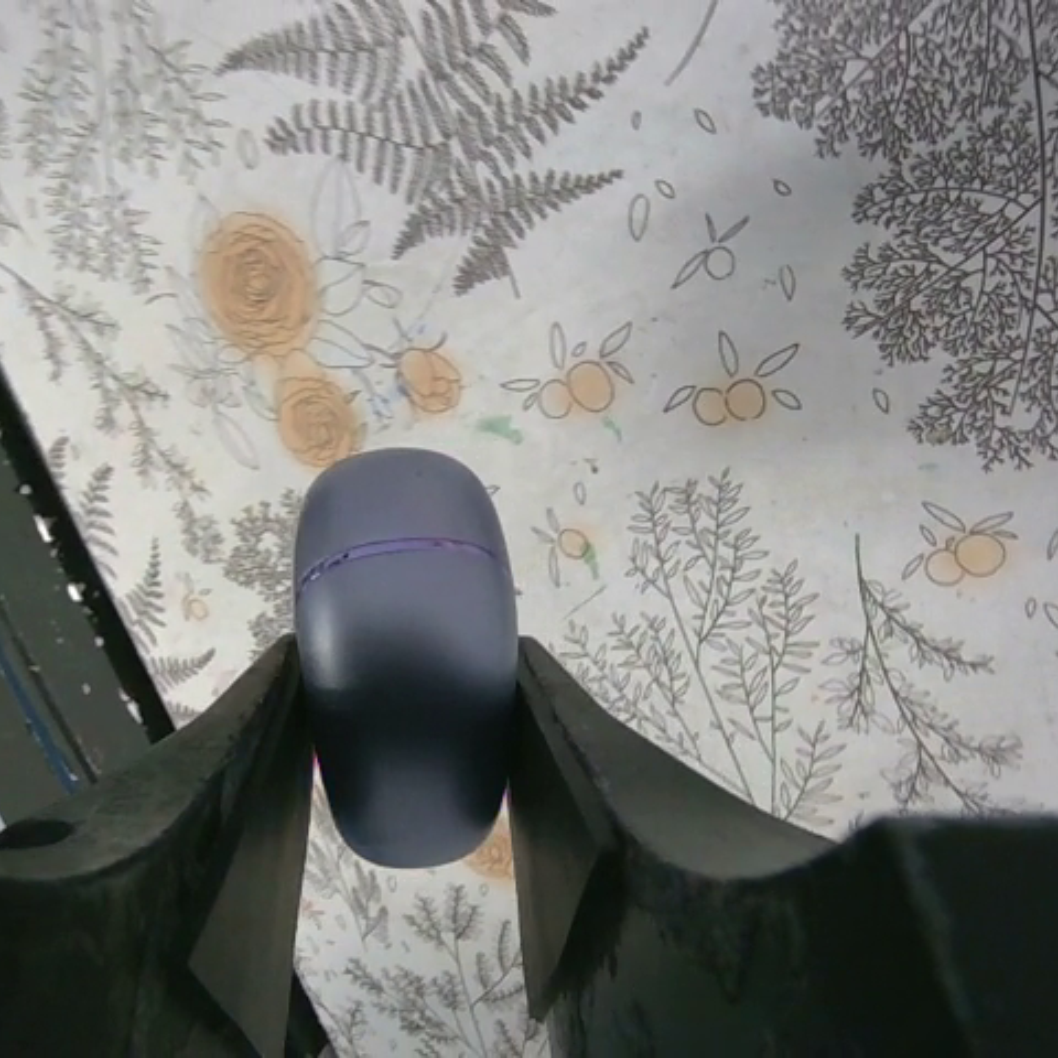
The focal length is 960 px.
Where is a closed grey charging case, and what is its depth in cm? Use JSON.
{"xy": [406, 583], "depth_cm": 10.7}
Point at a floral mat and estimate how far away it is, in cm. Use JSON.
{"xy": [907, 245], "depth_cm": 19.3}
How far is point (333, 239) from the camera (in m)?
0.250
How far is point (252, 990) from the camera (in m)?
0.093
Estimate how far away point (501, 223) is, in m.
0.229
